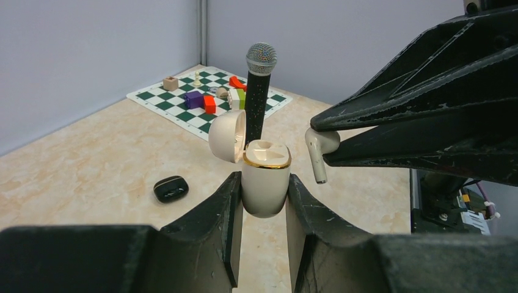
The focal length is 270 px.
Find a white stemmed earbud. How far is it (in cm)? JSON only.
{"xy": [316, 157], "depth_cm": 13.1}
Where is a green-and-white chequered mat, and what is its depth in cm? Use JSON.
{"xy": [153, 96], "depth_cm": 70.1}
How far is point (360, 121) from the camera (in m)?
0.12
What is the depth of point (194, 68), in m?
0.89
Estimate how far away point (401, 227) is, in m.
0.46
